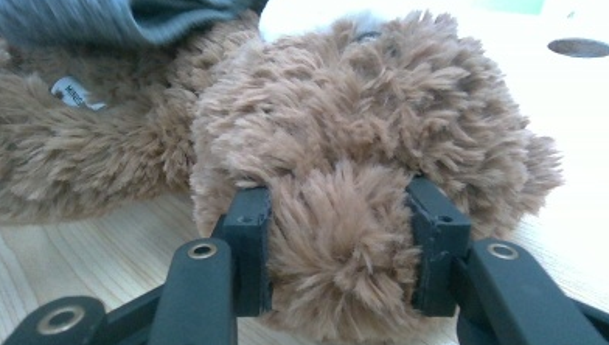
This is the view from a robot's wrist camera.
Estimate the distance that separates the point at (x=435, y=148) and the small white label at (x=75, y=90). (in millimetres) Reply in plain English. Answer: The vector from the point at (x=435, y=148) to the small white label at (x=75, y=90) has a length of 165 millimetres.
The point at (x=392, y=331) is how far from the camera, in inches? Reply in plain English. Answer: From the lens, the point at (x=392, y=331) is about 3.1 inches away.
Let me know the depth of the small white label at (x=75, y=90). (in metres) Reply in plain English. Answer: From the lens, the small white label at (x=75, y=90) is about 0.161 metres away.
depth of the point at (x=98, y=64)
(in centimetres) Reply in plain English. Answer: The z-distance from the camera to the point at (x=98, y=64) is 16.5 centimetres.
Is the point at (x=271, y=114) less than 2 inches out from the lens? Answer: No
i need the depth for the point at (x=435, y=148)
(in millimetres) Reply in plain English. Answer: The distance between the lens and the point at (x=435, y=148) is 89 millimetres.
